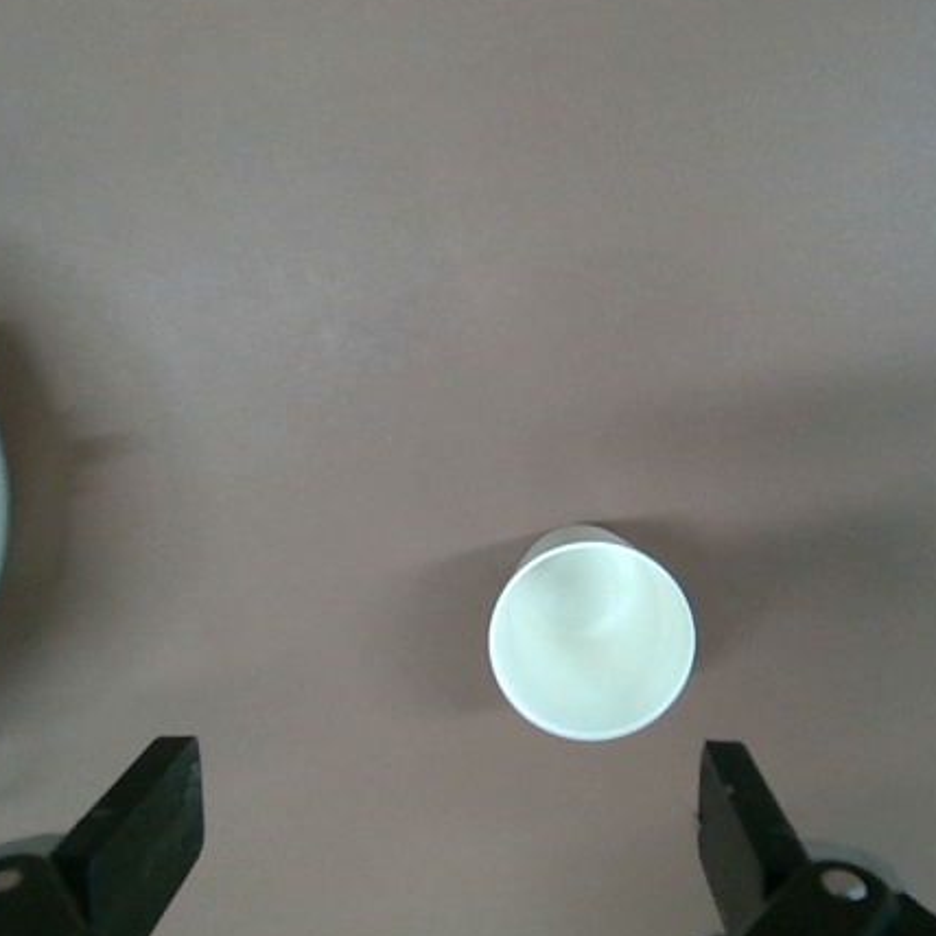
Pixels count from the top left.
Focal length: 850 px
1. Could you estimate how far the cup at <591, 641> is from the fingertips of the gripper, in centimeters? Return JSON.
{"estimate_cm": 23.9}
